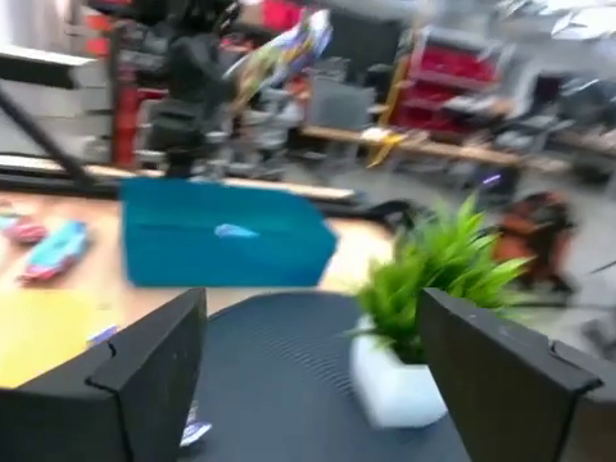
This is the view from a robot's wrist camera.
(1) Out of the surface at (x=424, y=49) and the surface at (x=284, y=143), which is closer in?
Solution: The surface at (x=284, y=143).
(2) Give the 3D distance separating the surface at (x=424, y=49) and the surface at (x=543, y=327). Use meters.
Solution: 2.41 meters.
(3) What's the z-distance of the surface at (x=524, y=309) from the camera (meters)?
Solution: 2.41 meters.
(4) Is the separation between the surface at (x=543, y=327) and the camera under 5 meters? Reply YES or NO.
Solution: YES.
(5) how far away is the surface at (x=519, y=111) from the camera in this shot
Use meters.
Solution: 3.71 meters.
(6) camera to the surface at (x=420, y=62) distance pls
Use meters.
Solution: 3.58 meters.
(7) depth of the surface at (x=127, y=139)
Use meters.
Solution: 2.39 meters.
